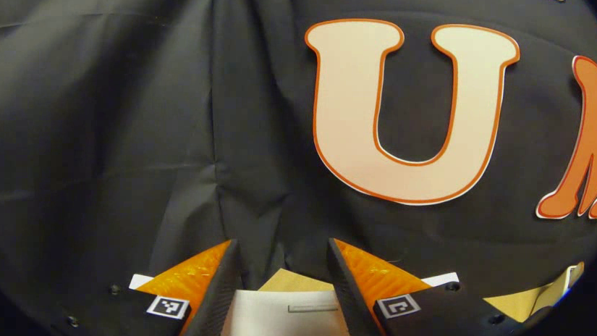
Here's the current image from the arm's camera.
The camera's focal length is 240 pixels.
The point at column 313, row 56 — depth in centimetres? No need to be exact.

About 39cm.

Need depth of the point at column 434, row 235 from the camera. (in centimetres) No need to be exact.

35cm or so.

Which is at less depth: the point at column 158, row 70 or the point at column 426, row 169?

The point at column 426, row 169 is closer to the camera.

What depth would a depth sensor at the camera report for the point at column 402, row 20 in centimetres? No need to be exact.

It's about 27cm away.

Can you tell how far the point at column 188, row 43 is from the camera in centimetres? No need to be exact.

Approximately 45cm.

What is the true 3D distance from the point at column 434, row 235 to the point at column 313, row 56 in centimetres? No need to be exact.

Close to 44cm.

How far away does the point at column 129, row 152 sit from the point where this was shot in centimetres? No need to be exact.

Estimated at 39cm.

